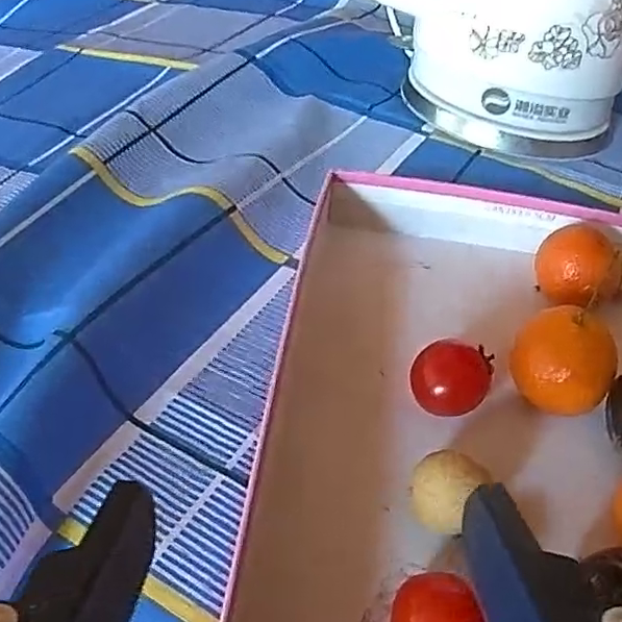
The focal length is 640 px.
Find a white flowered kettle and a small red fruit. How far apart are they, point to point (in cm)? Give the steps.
White flowered kettle: at (528, 5), depth ~ 32.0 cm
Small red fruit: at (447, 372), depth ~ 21.6 cm
Offset across the image ~ 21.5 cm
Depth offset = 32.0 - 21.6 = 10.4 cm
Straight-line distance = sqrt(offset across the image**2 + depth offset**2) = sqrt(21.5**2 + 10.4**2) = 23.9 cm
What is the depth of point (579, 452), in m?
0.218
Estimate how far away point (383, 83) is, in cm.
43.9
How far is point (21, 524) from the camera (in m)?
0.179
